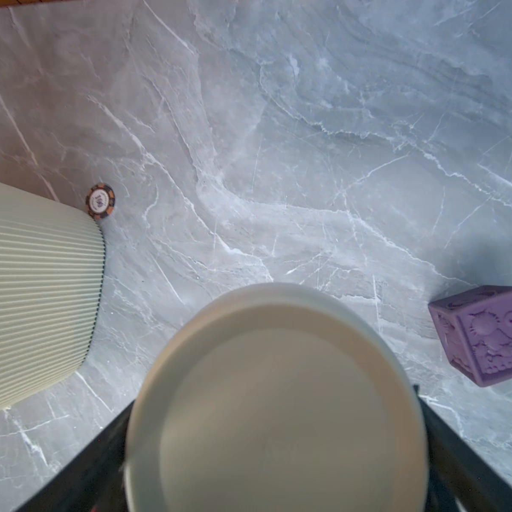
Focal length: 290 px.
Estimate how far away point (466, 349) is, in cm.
21.4
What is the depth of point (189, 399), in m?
0.08
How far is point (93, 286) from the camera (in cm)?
33.6
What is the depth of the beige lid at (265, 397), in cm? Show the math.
Physical span ≈ 7.3 cm
Endpoints: (137, 397), (416, 397)
Span in pixels = 416 - 137 = 279 px
Distance from the camera = focal length * physical span / span in pixels = 290 * 7.3 / 279 = 7.6 cm
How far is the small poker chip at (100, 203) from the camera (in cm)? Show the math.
Physical span ≈ 4.1 cm
Endpoints: (96, 184), (104, 218)
Span in pixels = sqrt((104 - 96)^2 + (218 - 184)^2) = 35 px
Distance from the camera = focal length * physical span / span in pixels = 290 * 4.1 / 35 = 34.0 cm
